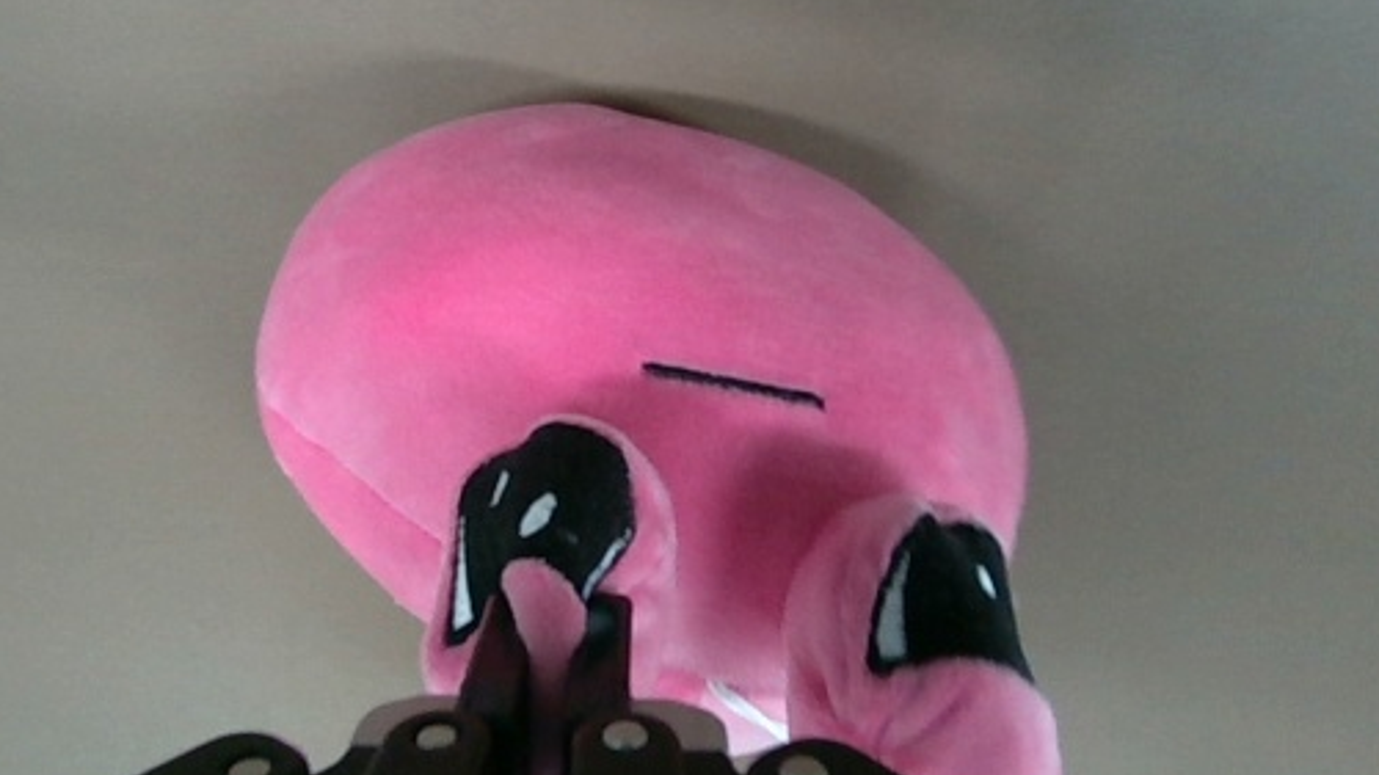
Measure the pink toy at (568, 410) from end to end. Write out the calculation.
True size: about 15.6 cm
Opposite edges: (264, 332), (1014, 525)
Apparent size = sqrt((1014 - 264)^2 + (525 - 332)^2) = 774 px
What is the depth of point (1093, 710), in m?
0.396
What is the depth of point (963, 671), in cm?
15.2
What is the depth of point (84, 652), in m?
0.394
